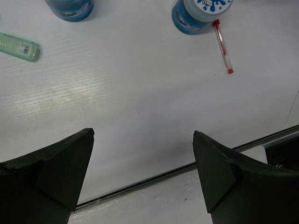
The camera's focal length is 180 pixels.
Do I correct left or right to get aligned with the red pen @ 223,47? The red pen @ 223,47? right.
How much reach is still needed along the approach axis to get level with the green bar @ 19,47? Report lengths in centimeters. Around 13.9 cm forward.
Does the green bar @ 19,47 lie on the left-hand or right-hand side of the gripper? Left!
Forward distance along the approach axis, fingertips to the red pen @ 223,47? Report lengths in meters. The red pen @ 223,47 is 0.204 m ahead.
